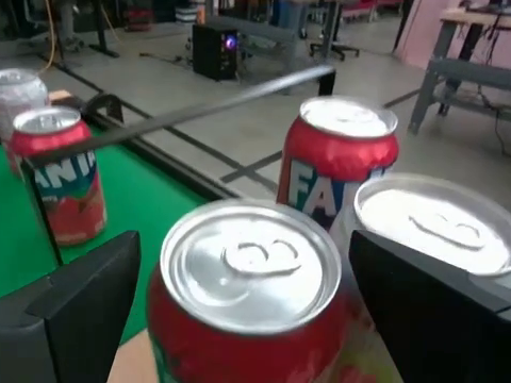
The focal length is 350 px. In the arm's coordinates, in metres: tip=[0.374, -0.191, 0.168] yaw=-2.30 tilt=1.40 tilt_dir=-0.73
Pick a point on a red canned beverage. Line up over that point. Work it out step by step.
Red canned beverage: at (248, 293)
Where the gripper would land: (254, 247)
Gap right in the picture ≈ -0.003 m
Gap up in the picture ≈ -0.023 m
Picture right, in the arm's axes = (cos(yaw), sin(yaw)) = (cos(-2.30), sin(-2.30)) = (-0.666, -0.746)
Picture up, in the arm's axes = (-sin(yaw), cos(yaw)) = (0.746, -0.666)
Move = gap right * picture right + gap up * picture up = -0.003 * (-0.666, -0.746) + (-0.023) * (0.746, -0.666) = (-0.015, 0.018) m
Goal = tip + move = (0.374, -0.191) + (-0.015, 0.018) = (0.359, -0.173) m
Distance to move = sqrt((-0.015)^2 + 0.018^2) = 0.023 m
Already lined up (within 0.02 m)? 0.023 >= 0.02, so no
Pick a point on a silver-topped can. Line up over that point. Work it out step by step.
Silver-topped can: at (441, 239)
Where the gripper would land: (254, 247)
Gap right in the picture ≈ 0.061 m
Gap up in the picture ≈ 0.002 m
Picture right, in the arm's axes = (cos(yaw), sin(yaw)) = (cos(-2.30), sin(-2.30)) = (-0.666, -0.746)
Picture up, in the arm's axes = (-sin(yaw), cos(yaw)) = (0.746, -0.666)
Move = gap right * picture right + gap up * picture up = 0.061 * (-0.666, -0.746) + 0.002 * (0.746, -0.666) = (-0.039, -0.047) m
Goal = tip + move = (0.374, -0.191) + (-0.039, -0.047) = (0.335, -0.238) m
Distance to move = sqrt((-0.039)^2 + (-0.047)^2) = 0.061 m
Already lined up (within 0.02 m)? 0.061 >= 0.02, so no
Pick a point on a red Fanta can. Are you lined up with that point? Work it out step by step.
Red Fanta can: at (334, 160)
Where the gripper would land: (254, 247)
Gap right in the picture ≈ 0.049 m
Gap up in the picture ≈ 0.079 m
Picture right, in the arm's axes = (cos(yaw), sin(yaw)) = (cos(-2.30), sin(-2.30)) = (-0.666, -0.746)
Picture up, in the arm's axes = (-sin(yaw), cos(yaw)) = (0.746, -0.666)
Move = gap right * picture right + gap up * picture up = 0.049 * (-0.666, -0.746) + 0.079 * (0.746, -0.666) = (0.026, -0.089) m
Goal = tip + move = (0.374, -0.191) + (0.026, -0.089) = (0.400, -0.280) m
Distance to move = sqrt(0.026^2 + (-0.089)^2) = 0.093 m
Lined up (within 0.02 m)? 0.093 >= 0.02, so no
